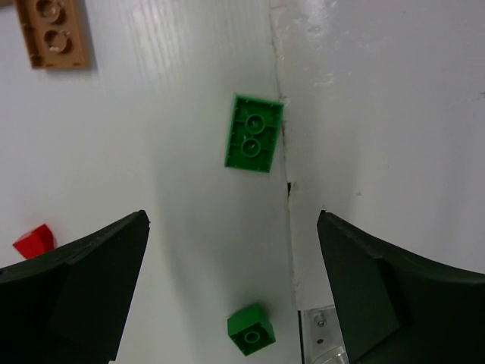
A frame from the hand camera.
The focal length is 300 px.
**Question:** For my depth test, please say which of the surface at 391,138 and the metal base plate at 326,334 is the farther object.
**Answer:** For the surface at 391,138 versus the metal base plate at 326,334, the deeper object is the metal base plate at 326,334.

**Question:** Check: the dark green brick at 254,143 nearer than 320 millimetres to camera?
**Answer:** yep

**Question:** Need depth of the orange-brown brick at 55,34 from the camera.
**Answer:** From the lens, the orange-brown brick at 55,34 is about 176 millimetres away.

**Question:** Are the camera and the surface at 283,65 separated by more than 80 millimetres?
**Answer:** yep

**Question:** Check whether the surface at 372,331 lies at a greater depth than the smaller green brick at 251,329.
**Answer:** nope

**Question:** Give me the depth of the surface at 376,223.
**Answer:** The z-distance from the camera to the surface at 376,223 is 247 millimetres.

